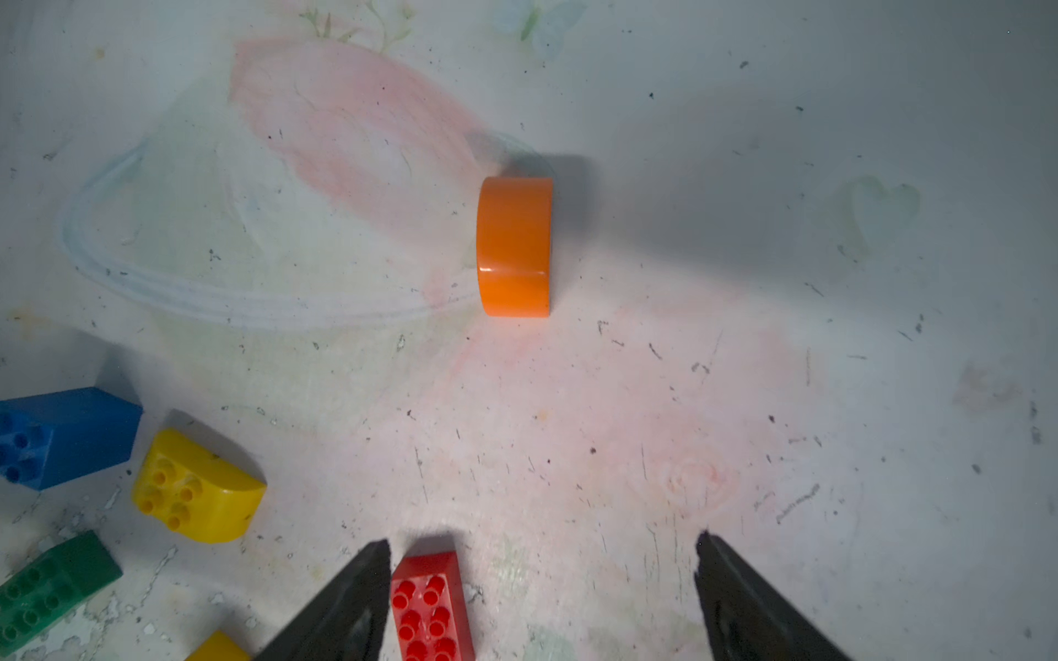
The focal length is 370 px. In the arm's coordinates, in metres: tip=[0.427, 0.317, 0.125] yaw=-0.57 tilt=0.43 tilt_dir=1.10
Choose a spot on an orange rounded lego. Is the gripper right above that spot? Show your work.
Orange rounded lego: pixel (514, 245)
Going straight down, the gripper lands at: (545, 429)
Error right in the picture ≈ -0.012 m
Error up in the picture ≈ 0.087 m
Picture right, in the arm's axes = (cos(yaw), sin(yaw)) = (cos(-0.57), sin(-0.57)) = (0.842, -0.540)
Picture up, in the arm's axes = (-sin(yaw), cos(yaw)) = (0.540, 0.842)
Move = error right × picture right + error up × picture up = -0.012 × (0.842, -0.540) + 0.087 × (0.540, 0.842) = (0.037, 0.080) m
Goal = tip + move = (0.427, 0.317) + (0.037, 0.080) = (0.464, 0.397) m
Distance to move = √(0.037² + 0.080²) = 0.088 m
Lined up (within 0.02 m)? 0.088 ≥ 0.02, so no
